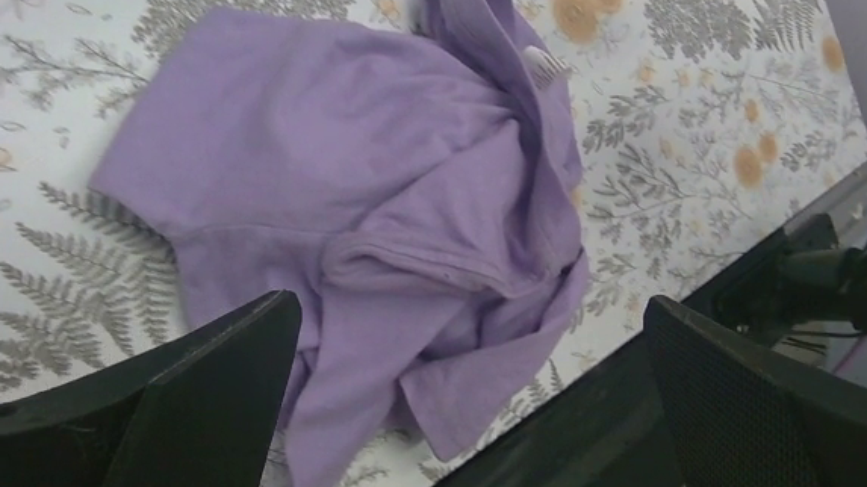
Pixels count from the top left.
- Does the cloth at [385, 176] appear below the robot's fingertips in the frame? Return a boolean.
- False.
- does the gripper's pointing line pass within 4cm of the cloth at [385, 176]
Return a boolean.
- False
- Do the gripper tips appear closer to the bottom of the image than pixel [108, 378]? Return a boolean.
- False.
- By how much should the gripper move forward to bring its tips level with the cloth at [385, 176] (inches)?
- Approximately 4.4in.
